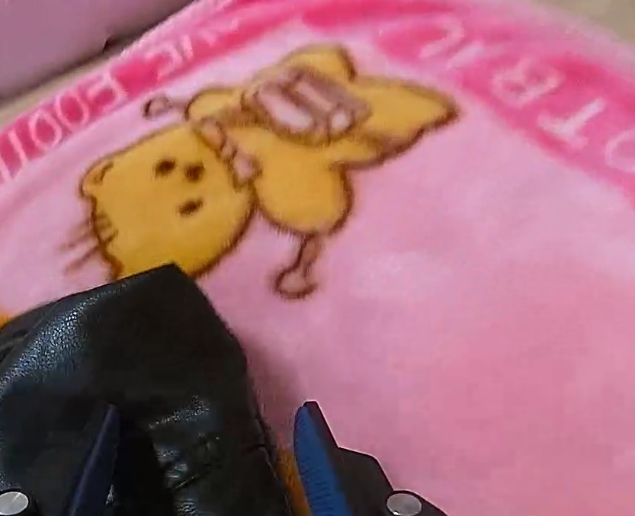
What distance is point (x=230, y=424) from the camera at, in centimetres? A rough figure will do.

12 centimeters

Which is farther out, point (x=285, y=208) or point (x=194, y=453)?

point (x=285, y=208)

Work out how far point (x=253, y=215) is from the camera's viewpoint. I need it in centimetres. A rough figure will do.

22 centimeters

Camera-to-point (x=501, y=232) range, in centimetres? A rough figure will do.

18 centimeters

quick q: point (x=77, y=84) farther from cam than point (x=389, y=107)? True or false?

true

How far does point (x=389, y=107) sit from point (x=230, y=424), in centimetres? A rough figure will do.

19 centimeters

